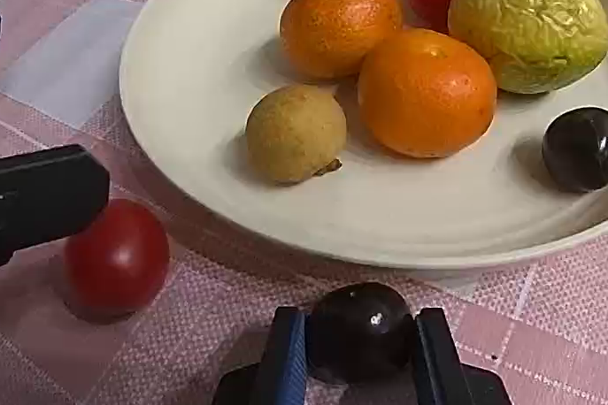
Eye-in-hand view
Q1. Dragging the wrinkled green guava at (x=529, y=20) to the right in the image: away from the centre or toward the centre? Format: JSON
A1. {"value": "away from the centre"}

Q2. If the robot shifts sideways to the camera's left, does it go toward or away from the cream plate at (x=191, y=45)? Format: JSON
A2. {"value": "toward"}

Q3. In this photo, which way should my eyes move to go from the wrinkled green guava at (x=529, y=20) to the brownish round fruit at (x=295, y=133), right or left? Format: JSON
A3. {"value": "left"}

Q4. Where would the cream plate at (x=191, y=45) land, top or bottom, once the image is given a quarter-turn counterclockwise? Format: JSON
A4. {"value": "bottom"}

